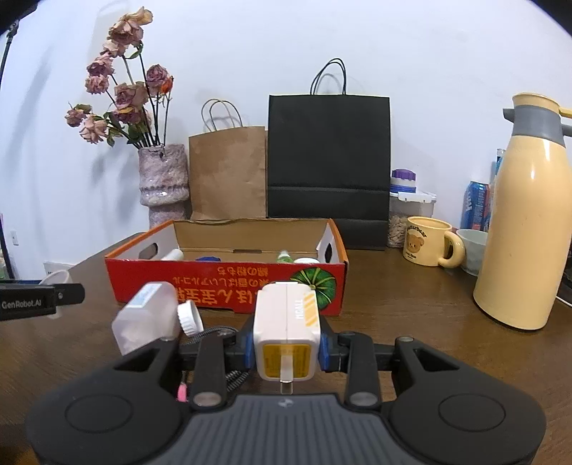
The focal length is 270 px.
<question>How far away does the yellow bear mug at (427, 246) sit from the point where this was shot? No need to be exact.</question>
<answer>Depth: 45 centimeters.</answer>
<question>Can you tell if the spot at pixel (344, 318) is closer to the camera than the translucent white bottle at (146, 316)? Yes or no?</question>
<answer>No</answer>
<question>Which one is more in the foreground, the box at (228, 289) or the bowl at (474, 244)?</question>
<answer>Closer: the box</answer>
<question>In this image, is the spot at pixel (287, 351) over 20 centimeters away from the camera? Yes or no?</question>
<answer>No</answer>
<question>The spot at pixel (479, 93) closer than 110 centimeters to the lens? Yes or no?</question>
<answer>Yes</answer>
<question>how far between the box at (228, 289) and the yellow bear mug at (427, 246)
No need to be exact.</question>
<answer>Somewhere around 36 centimeters.</answer>
